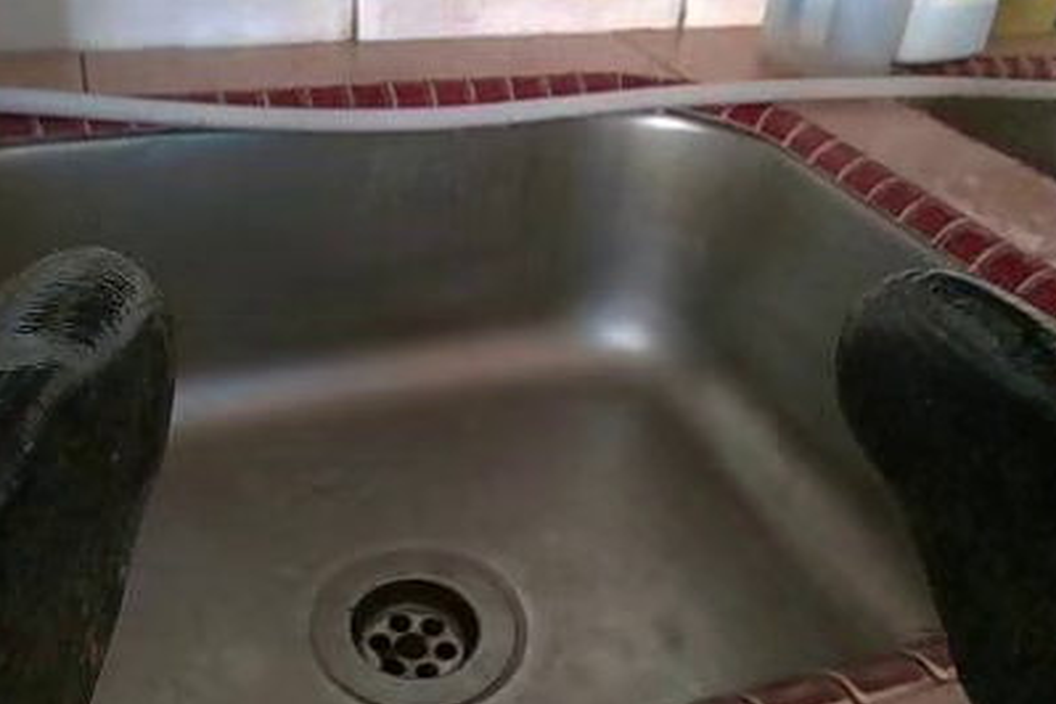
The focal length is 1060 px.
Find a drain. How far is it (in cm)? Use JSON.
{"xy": [414, 628], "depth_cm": 42.2}
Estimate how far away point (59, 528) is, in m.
0.07
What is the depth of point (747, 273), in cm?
50.1
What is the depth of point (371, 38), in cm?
54.5
